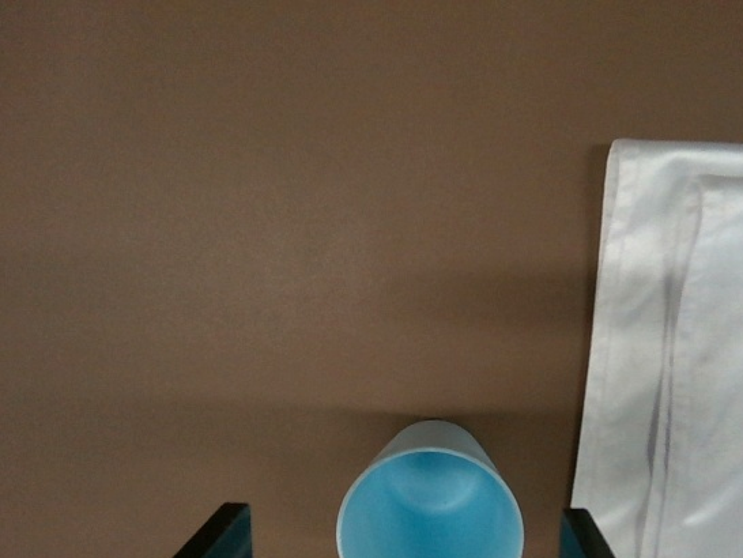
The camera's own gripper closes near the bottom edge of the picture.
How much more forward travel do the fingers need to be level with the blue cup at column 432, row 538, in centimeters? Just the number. 11.1
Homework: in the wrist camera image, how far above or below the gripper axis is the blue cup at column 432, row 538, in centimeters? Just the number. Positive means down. 5.7
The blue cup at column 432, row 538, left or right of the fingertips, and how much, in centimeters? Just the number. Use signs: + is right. 0.6
